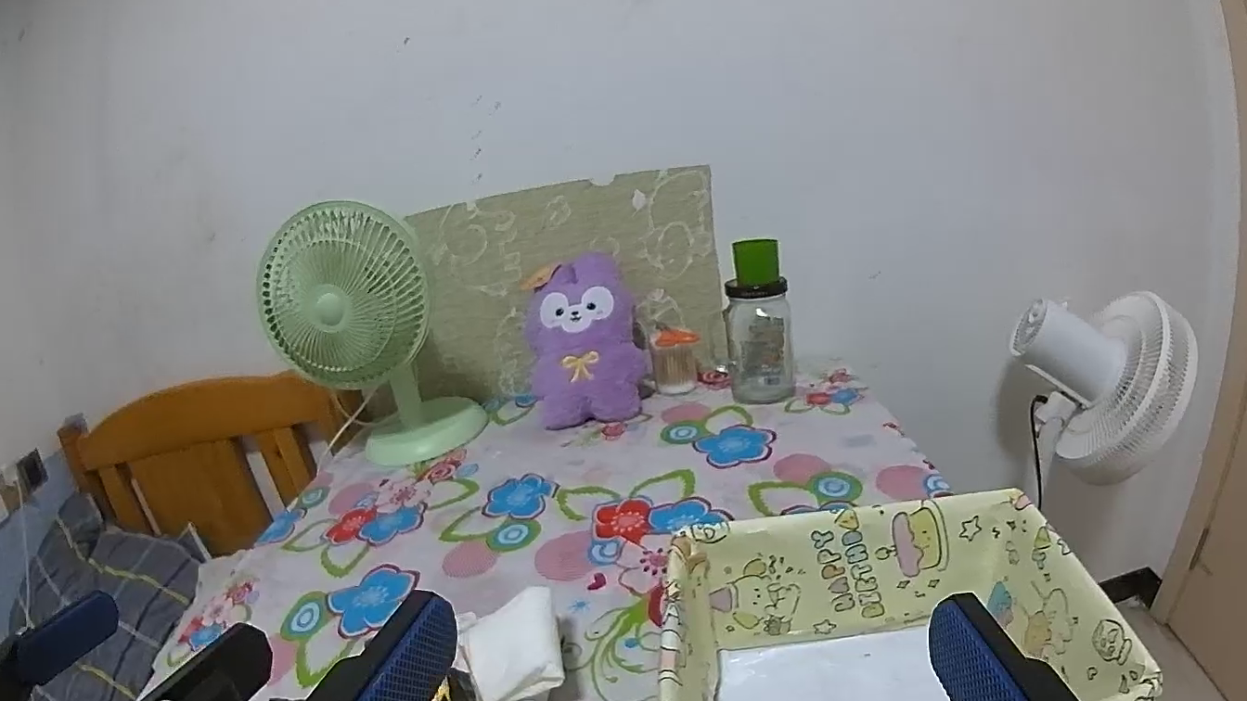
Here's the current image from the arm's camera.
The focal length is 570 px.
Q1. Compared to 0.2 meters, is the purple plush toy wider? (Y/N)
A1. N

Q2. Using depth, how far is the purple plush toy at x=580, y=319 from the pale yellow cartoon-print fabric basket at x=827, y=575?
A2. 0.468 meters

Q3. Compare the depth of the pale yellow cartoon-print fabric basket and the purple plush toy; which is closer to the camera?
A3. the pale yellow cartoon-print fabric basket

